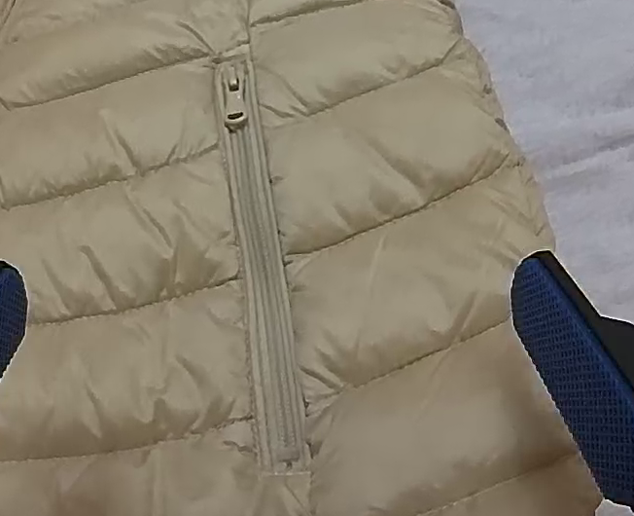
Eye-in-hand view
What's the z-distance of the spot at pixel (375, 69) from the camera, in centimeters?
The spot at pixel (375, 69) sits about 19.9 centimetres away.
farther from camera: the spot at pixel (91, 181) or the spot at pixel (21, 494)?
The spot at pixel (91, 181) is farther.
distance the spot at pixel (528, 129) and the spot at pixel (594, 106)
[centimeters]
That's roughly 3.1 centimetres.
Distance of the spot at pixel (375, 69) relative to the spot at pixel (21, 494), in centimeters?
~18.0 centimetres
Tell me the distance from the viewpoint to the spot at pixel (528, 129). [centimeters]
Estimated at 21.1 centimetres.
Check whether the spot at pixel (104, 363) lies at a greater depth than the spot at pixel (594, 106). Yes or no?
no
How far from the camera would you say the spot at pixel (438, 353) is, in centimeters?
The spot at pixel (438, 353) sits about 15.9 centimetres away.
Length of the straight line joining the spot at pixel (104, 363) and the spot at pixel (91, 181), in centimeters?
Approximately 6.6 centimetres.
